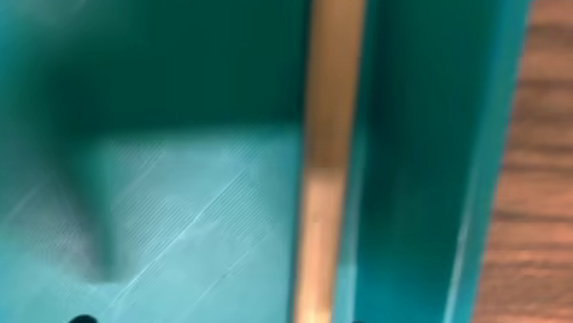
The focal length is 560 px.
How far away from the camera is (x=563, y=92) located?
0.335 ft

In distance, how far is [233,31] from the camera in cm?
8.7

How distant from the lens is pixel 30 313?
106 mm

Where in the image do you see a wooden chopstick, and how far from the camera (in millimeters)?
(333, 95), 90 millimeters

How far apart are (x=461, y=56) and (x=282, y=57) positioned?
0.03 meters

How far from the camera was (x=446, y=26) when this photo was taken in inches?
3.22

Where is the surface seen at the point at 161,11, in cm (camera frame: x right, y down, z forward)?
(-1.9, -2.3, 8.3)

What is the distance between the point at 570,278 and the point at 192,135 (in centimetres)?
8.5

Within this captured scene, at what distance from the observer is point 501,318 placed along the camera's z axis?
12.6cm

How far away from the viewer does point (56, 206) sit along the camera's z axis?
96 millimetres

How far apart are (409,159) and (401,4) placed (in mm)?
25

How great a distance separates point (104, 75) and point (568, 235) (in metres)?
0.09

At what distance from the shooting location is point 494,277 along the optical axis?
121 millimetres

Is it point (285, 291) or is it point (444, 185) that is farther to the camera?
point (285, 291)

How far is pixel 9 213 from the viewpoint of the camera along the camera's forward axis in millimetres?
95

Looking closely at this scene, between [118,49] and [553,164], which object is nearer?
[118,49]

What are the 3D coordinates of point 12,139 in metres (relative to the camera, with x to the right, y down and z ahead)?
(-0.046, -0.004, 0.089)
